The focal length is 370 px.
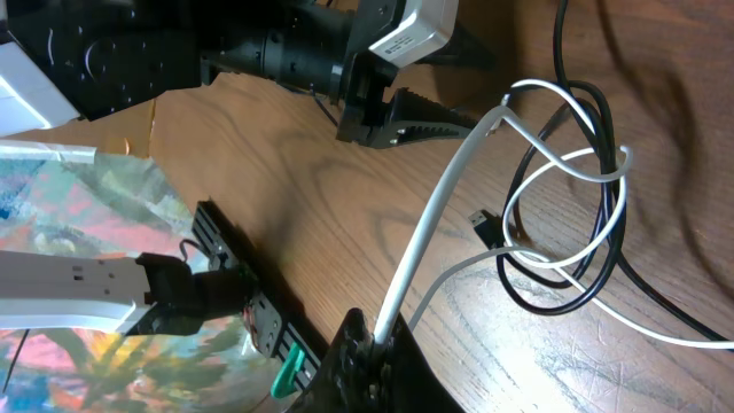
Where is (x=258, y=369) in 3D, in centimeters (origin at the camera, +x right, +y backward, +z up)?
(-46.7, -164.6, -73.4)

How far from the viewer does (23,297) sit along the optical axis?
30.0cm

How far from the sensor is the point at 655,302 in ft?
0.718

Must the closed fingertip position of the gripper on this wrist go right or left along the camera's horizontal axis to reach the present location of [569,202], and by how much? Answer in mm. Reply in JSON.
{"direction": "right", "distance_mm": 140}

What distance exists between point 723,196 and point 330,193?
1.053 ft

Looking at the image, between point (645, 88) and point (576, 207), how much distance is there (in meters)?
0.081

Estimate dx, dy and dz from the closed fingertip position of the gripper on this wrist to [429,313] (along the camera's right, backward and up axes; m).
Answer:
(0.059, -0.235, -0.062)

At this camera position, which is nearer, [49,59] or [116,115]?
[49,59]

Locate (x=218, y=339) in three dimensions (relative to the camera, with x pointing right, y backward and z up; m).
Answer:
(-0.543, -1.385, -0.502)

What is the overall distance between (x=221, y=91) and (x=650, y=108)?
575 millimetres

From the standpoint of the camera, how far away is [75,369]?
1.082 meters

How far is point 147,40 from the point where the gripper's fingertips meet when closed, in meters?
0.197

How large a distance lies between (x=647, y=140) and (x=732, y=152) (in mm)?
37

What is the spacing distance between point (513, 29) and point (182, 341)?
1386 millimetres

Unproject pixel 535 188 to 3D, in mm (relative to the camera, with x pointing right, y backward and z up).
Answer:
(123, -267, 12)

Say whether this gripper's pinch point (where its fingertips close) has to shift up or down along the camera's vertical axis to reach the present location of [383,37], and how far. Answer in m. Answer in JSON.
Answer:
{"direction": "up", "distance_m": 0.119}

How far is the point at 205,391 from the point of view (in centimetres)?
149.9

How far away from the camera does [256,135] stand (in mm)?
534

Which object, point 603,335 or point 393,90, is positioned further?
point 393,90

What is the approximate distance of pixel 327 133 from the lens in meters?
0.427

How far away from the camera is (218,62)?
0.237 metres

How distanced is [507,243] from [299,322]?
0.278m

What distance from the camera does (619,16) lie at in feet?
0.759

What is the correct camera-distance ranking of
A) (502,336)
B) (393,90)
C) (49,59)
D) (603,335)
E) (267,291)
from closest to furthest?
(49,59), (603,335), (502,336), (393,90), (267,291)

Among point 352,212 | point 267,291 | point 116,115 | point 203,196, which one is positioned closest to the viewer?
point 352,212

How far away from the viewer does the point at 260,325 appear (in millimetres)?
470

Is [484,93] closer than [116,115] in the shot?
Yes
